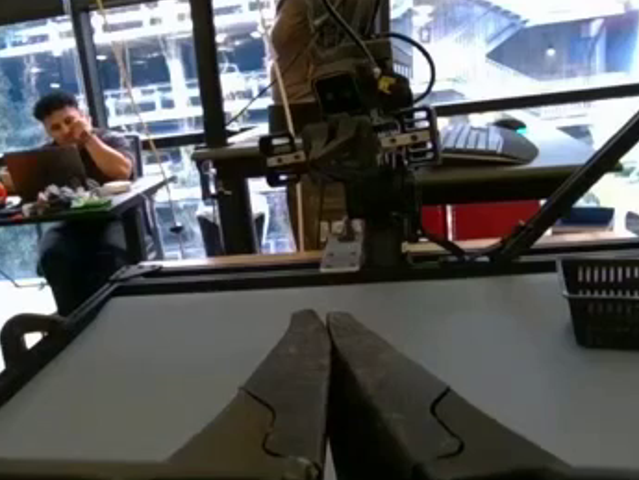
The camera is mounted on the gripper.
### Estimate how far from the lens the point at (538, 56) is. Report lengths in meters.
3.35

### Let me know the depth of the point at (62, 123). Report lengths in meters.
2.53

### Which has the lower depth value, the point at (436, 30) or the point at (123, 217)?
point at (123, 217)

### Compute the depth of the point at (252, 225) in camera coordinates. Report lengths in meters.
2.32

### Estimate how far from the lens the point at (471, 37) is. Report lengths in meters.
3.32

